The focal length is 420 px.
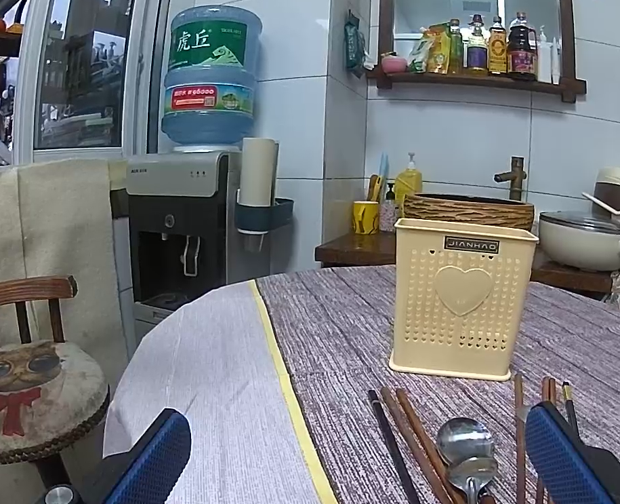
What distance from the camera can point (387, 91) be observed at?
1420 millimetres

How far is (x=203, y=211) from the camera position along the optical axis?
97.9cm

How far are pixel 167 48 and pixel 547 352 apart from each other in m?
1.261

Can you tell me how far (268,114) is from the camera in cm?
117.4

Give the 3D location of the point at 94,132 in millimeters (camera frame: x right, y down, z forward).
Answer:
(-612, -344, 1030)

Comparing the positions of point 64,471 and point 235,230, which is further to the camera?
point 235,230

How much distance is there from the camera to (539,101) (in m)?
1.214

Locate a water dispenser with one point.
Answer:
[181, 222]

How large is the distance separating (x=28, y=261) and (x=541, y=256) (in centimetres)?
130.1

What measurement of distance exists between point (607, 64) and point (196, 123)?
1.363m

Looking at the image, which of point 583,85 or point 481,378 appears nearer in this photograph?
point 481,378

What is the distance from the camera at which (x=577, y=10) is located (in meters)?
1.082

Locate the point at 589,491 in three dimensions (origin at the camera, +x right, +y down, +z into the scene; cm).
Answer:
(5.7, 4.9, 6.1)

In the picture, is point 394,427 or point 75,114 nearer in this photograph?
point 394,427

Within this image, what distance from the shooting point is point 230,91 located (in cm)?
100.7

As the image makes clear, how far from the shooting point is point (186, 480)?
0.819 feet

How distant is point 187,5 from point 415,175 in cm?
99.1

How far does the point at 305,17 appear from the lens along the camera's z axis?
1080mm

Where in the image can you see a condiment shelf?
(474,51)
